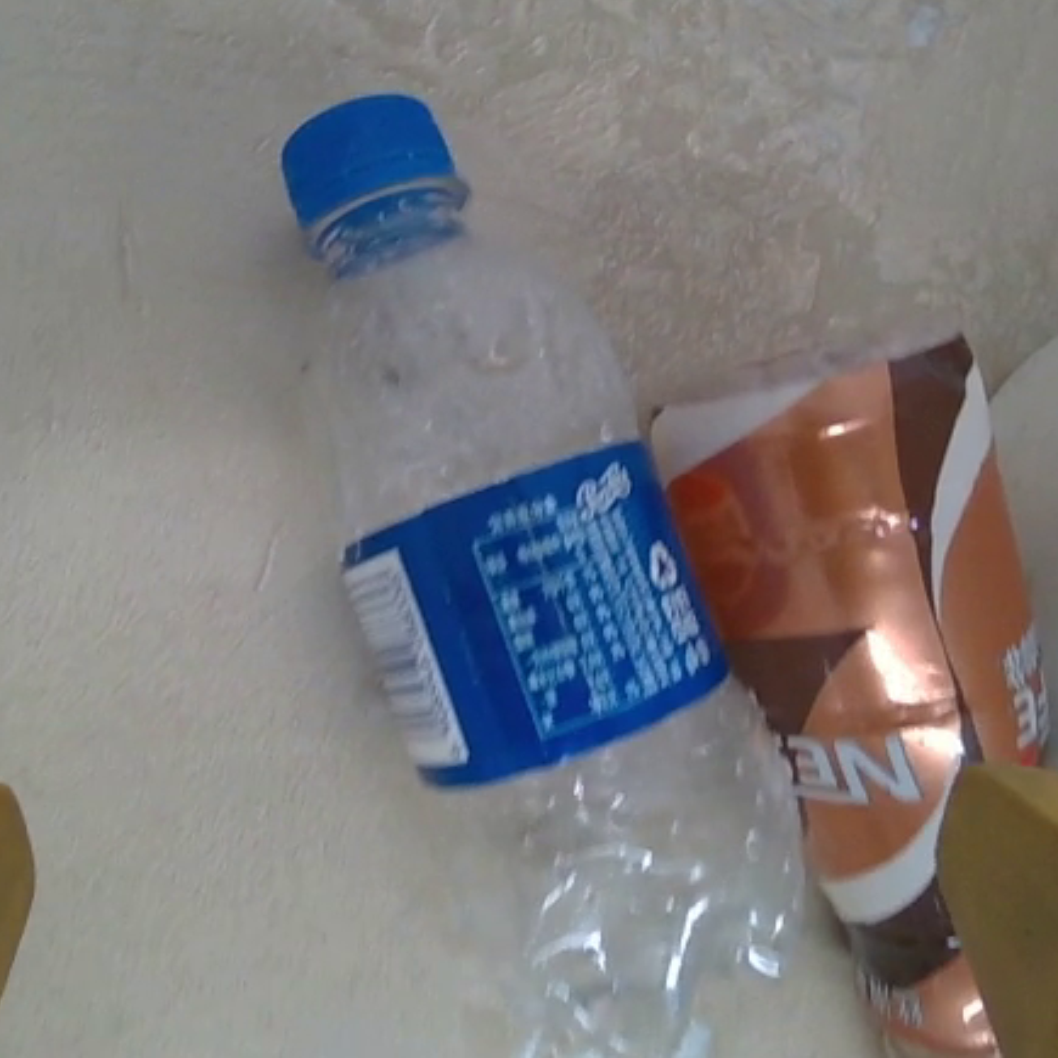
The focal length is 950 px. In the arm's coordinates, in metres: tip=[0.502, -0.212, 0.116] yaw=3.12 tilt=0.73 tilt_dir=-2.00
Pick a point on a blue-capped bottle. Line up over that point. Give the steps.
Blue-capped bottle: at (538, 633)
Going straight down, the gripper lands at: (312, 740)
Error right in the image ~ 0.023 m
Error up in the image ~ 0.018 m
Image right, in the arm's axes = (cos(yaw), sin(yaw)) = (cos(3.12), sin(3.12)) = (-1.000, 0.022)
Image up, in the arm's axes = (-sin(yaw), cos(yaw)) = (-0.022, -1.000)
Move = error right * image right + error up * image up = 0.023 * (-1.000, 0.022) + 0.018 * (-0.022, -1.000) = (-0.023, -0.017) m
Target = tip + move = (0.502, -0.212) + (-0.023, -0.017) = (0.479, -0.229) m
Distance to move = sqrt((-0.023)**2 + (-0.017)**2) = 0.029 m
Already lined up (within 0.02 m)? 0.029 >= 0.02, so no
